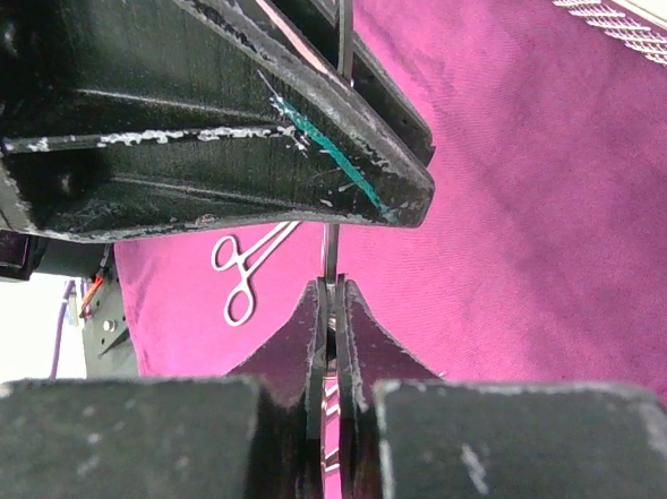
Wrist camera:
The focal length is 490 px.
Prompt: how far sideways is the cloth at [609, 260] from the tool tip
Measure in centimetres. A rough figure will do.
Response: 11 centimeters to the right

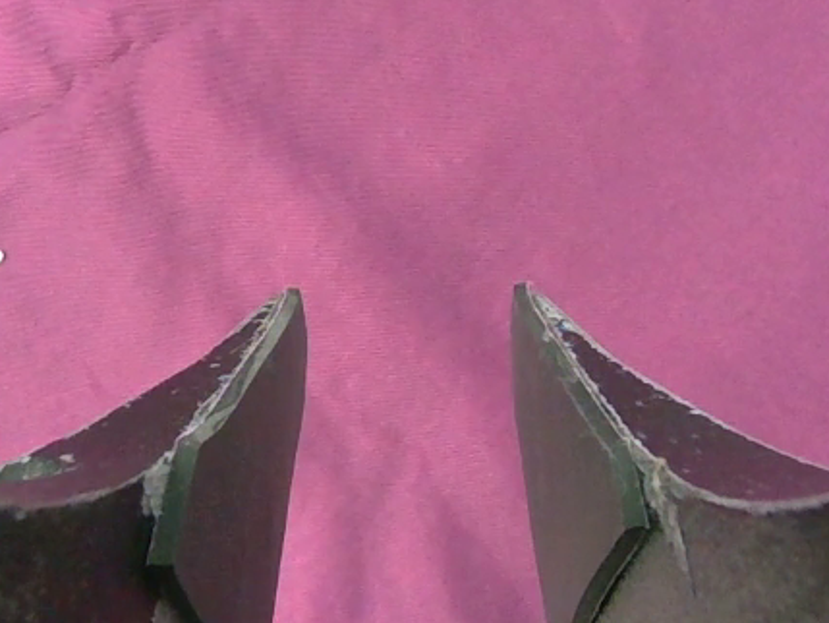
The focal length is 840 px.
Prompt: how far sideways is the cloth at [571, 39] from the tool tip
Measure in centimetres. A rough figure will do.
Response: 6 centimeters to the right

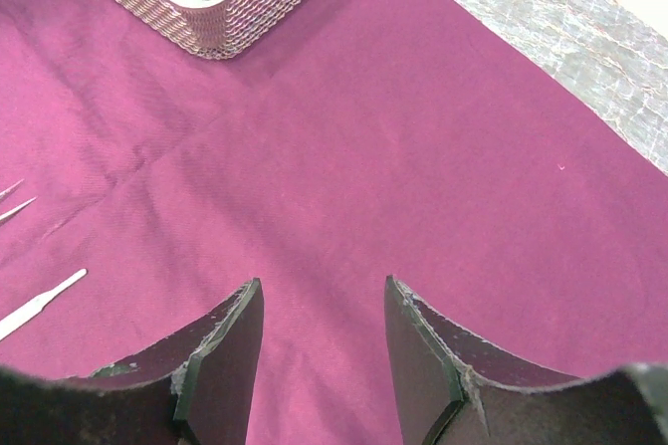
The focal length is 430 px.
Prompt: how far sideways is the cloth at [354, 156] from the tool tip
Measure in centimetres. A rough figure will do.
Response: 2 centimeters to the right

